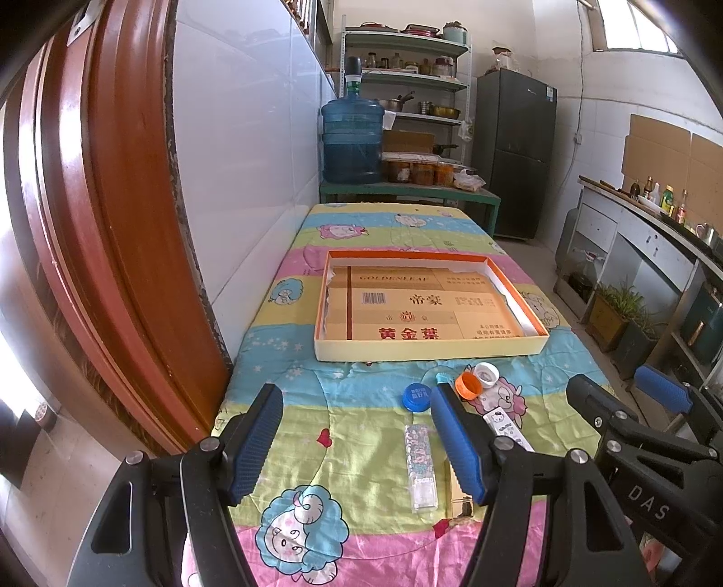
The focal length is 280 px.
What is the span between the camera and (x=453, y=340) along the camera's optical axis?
294 millimetres

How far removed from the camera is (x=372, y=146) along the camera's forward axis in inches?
40.22

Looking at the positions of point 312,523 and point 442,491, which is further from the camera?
point 442,491

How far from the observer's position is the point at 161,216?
170mm

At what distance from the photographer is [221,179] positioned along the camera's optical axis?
256mm

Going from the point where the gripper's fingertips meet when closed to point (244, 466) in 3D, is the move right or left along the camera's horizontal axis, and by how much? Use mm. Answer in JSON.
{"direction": "left", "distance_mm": 35}

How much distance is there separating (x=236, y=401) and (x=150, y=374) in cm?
9.7

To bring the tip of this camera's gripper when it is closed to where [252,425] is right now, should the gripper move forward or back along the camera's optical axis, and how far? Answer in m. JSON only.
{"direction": "back", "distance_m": 0.044}

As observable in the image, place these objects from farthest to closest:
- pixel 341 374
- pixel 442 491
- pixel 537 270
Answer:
pixel 537 270 → pixel 341 374 → pixel 442 491

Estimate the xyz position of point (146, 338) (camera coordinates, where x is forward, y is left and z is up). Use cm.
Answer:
(17.3, 16.9, -1.9)

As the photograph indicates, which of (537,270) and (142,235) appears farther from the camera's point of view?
(537,270)

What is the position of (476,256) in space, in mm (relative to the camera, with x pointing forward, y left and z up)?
(475, -221, 110)

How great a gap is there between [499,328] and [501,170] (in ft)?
6.55

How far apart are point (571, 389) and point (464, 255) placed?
0.40 metres

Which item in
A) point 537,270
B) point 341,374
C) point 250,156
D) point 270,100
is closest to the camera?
point 341,374

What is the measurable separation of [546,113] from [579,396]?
2.45m

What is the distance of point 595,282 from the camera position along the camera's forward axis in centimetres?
114.6

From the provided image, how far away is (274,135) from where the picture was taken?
0.42 metres

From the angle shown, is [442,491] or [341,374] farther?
[341,374]

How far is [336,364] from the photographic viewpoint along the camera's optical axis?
30.8 centimetres

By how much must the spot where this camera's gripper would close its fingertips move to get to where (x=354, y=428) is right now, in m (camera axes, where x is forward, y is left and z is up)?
(0.112, 0.004, -0.071)

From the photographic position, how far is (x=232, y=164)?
27.8 cm

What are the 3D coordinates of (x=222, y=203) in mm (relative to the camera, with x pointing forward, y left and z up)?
(268, 154, 126)

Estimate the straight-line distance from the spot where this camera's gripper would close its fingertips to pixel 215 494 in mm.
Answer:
86

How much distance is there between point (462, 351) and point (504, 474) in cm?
25.9

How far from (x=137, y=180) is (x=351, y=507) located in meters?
0.30

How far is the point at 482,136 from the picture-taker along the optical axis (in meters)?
1.70
